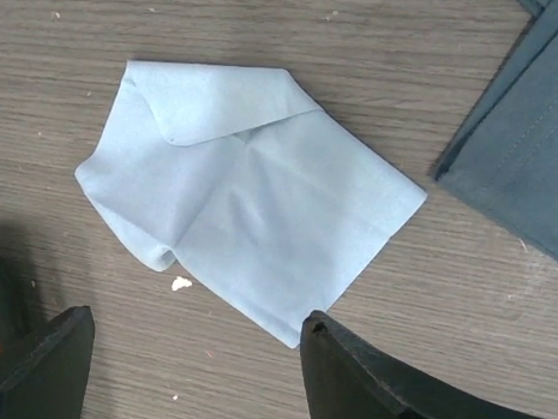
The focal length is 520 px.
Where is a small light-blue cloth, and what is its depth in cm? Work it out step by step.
Location: (235, 187)
Endpoints: (121, 84), (349, 285)
Size in pixels = √((349 - 121)² + (285 - 84)²) = 304 px
True size ≈ 13.1 cm
Distance = focal length × true size / size in pixels = 520 × 13.1 / 304 = 22.4 cm
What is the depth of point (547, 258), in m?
0.197
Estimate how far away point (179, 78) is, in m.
0.214
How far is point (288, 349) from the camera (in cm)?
24.1
